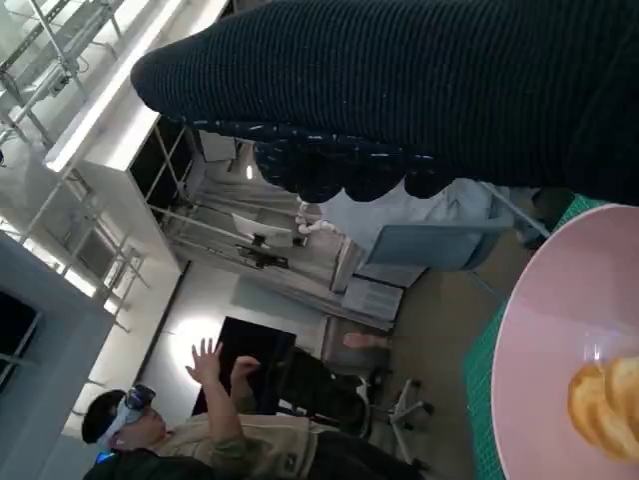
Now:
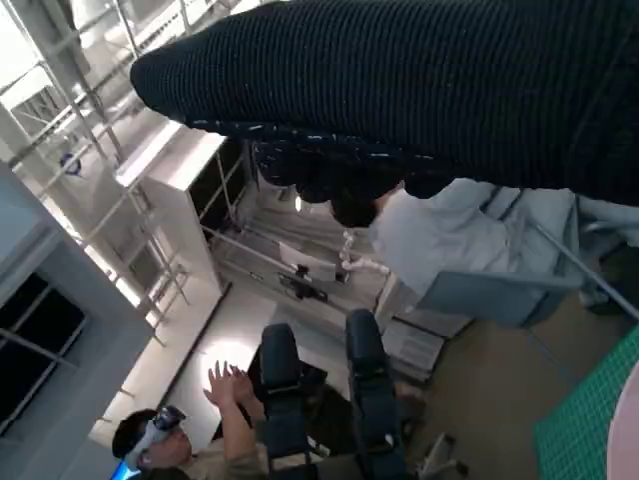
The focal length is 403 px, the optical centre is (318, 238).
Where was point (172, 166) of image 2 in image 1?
[108, 146]
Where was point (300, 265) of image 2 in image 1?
[256, 234]
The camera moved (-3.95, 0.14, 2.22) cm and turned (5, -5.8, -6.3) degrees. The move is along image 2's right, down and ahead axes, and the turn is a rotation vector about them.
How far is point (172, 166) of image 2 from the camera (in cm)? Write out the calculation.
Same point in image 1: (108, 146)
Lens distortion: small
Without the rotation = (108, 146) rotated by (-5, 5.8, 6.3) degrees = (169, 167)
Disparity in x = 169 - 172 = -3 px, too small to triangulate
Depth by eye ≈ 319.2 cm
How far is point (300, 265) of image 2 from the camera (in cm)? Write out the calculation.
Same point in image 1: (256, 234)
Lens distortion: small
Without the rotation = (256, 234) rotated by (-5, 5.8, 6.3) degrees = (296, 265)
Disparity in x = 296 - 300 = -4 px, too small to triangulate
Depth by eye ≈ 393.6 cm
